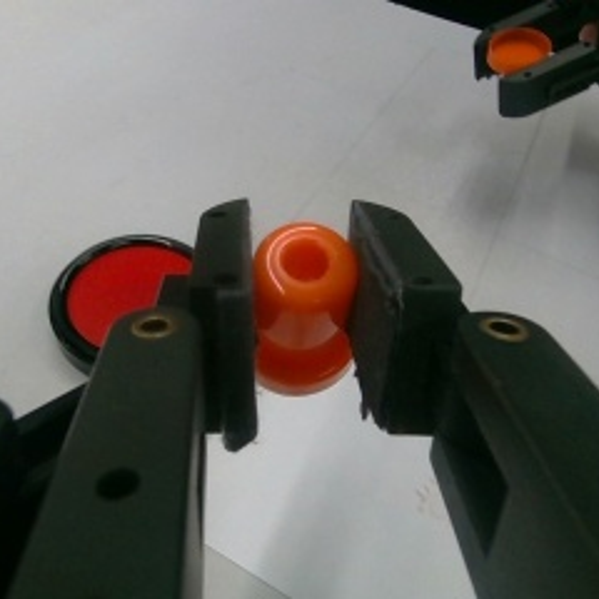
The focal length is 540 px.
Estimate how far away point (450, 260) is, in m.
0.263
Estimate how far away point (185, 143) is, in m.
0.299
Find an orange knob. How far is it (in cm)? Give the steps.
Position in the image: (303, 255)
Edge pixels: (305, 223), (305, 393)
Size in pixels = 393 - 223 = 170 px
Real size ~ 3.2 cm
Depth = focal length * real size / size in pixels = 540 * 3.2 / 170 = 10.2 cm
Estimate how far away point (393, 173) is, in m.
0.303
